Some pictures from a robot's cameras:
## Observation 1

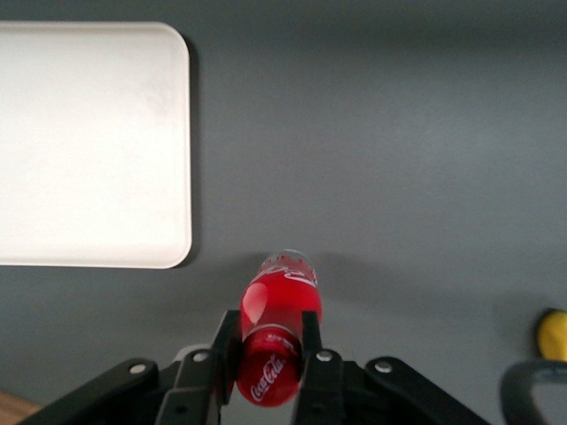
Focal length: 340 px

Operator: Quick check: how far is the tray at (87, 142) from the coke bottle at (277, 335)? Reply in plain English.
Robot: The tray at (87, 142) and the coke bottle at (277, 335) are 35.2 centimeters apart.
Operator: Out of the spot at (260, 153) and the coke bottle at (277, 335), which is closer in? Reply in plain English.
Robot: Looking at the spot at (260, 153) and the coke bottle at (277, 335), the camera sits closer to the coke bottle at (277, 335).
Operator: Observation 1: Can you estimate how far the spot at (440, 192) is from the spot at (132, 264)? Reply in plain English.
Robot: The spot at (132, 264) and the spot at (440, 192) are 36.2 centimeters apart.
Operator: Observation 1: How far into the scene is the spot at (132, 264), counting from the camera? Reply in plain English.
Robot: The distance from the camera to the spot at (132, 264) comes out to 39.6 centimeters.
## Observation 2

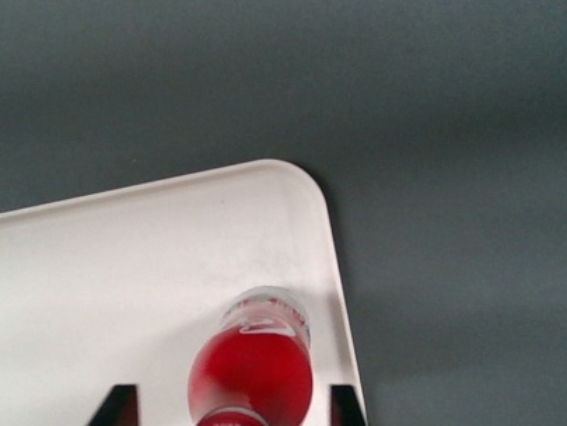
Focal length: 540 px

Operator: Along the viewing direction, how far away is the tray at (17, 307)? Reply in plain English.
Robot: The tray at (17, 307) is at a depth of 32.9 centimeters.
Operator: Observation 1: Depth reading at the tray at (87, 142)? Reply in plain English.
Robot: The camera sees the tray at (87, 142) at a depth of 38.3 centimeters.
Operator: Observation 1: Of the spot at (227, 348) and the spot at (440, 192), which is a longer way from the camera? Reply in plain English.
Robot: Of the spot at (227, 348) and the spot at (440, 192), the camera is farther from the spot at (440, 192).
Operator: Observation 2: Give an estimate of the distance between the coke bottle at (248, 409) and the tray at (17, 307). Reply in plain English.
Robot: The 3D distance between the coke bottle at (248, 409) and the tray at (17, 307) comes to 22.7 centimeters.
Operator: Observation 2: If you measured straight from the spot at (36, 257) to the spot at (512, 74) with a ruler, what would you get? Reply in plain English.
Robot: Going straight from the spot at (36, 257) to the spot at (512, 74) covers 30.9 centimeters.
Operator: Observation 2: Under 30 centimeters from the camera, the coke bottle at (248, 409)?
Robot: Yes
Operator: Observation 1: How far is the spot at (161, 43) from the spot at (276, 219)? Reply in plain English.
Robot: A string stretched from the spot at (161, 43) to the spot at (276, 219) would measure 22.9 centimeters.
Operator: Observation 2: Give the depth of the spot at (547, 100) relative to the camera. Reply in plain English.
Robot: From the lens, the spot at (547, 100) is about 32.6 centimeters away.
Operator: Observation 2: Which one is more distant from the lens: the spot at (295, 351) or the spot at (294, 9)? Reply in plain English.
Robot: Between the spot at (295, 351) and the spot at (294, 9), the object deeper in the scene is the spot at (294, 9).
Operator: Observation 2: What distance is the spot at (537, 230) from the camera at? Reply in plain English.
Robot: The distance between the lens and the spot at (537, 230) is 32.7 centimeters.
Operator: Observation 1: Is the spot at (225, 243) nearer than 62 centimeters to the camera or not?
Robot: Yes
